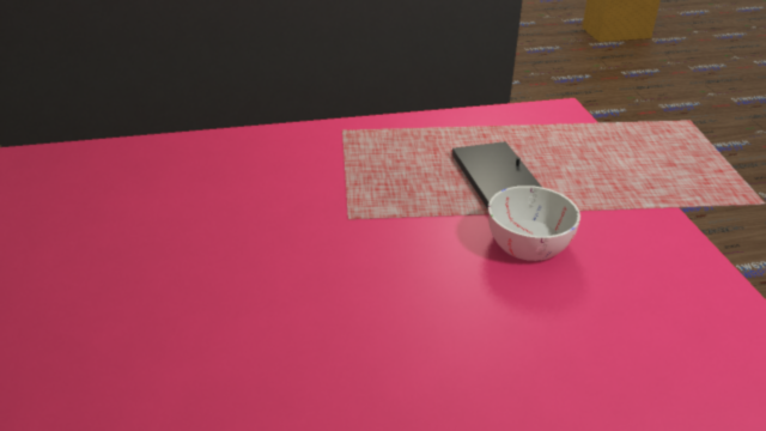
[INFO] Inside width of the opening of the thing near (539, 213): 4 inches
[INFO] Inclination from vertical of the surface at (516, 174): 90°
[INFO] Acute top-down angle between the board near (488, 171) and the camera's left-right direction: 75°
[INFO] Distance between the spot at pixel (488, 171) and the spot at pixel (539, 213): 4 inches
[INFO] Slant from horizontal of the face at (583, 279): 0°
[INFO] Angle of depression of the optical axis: 35°
